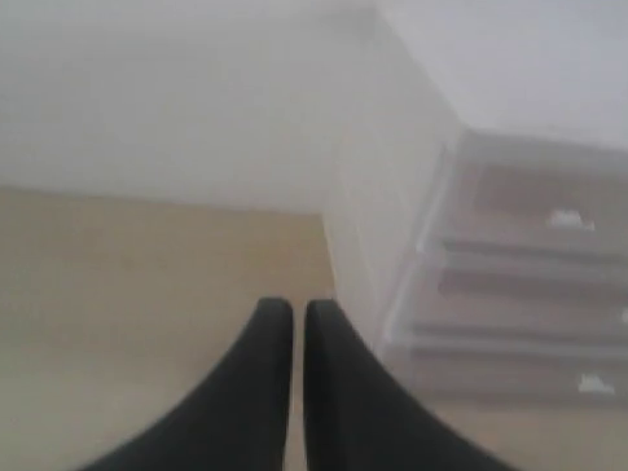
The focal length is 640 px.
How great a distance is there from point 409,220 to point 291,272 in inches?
8.35

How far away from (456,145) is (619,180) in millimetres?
115

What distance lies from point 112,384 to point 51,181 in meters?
0.27

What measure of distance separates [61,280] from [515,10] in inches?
18.34

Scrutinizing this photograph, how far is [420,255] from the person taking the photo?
0.42 m

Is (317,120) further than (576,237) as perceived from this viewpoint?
Yes

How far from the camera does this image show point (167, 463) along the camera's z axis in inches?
2.71

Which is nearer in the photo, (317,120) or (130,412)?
(130,412)

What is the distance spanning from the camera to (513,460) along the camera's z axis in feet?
1.54

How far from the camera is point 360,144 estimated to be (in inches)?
22.32

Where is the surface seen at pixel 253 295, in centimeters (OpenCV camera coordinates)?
(-5.4, 5.3, 56.9)

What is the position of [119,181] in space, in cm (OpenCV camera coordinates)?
(-19.9, -5.5, 64.9)

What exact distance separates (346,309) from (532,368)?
153mm

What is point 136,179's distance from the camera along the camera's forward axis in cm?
64.8

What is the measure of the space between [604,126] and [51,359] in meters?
0.41

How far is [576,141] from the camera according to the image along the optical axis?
14.64 inches

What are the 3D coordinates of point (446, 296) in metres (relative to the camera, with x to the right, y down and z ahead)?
(0.091, 0.042, 0.443)

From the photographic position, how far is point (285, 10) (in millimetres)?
558

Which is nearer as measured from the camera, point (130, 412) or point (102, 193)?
point (130, 412)

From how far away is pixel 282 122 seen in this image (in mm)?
623

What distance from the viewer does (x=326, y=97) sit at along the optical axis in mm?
611
